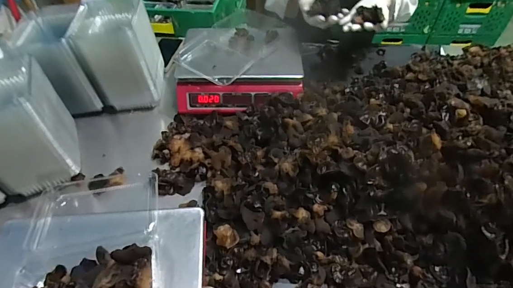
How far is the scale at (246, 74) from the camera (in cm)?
80.1
